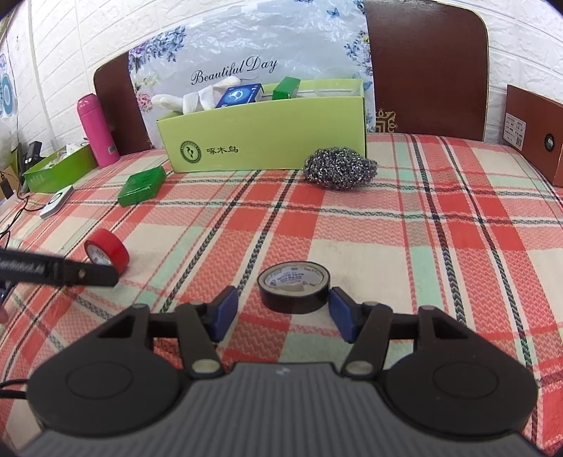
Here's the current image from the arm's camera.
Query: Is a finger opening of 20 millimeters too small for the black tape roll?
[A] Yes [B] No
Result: A
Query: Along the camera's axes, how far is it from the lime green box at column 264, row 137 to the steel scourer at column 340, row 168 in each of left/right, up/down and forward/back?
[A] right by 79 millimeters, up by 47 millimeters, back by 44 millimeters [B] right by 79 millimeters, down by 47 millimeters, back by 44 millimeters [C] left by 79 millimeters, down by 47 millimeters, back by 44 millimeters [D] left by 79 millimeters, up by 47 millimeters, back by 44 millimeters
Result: B
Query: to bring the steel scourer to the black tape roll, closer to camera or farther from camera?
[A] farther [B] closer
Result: B
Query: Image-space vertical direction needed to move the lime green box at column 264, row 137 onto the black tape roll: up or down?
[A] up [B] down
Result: B
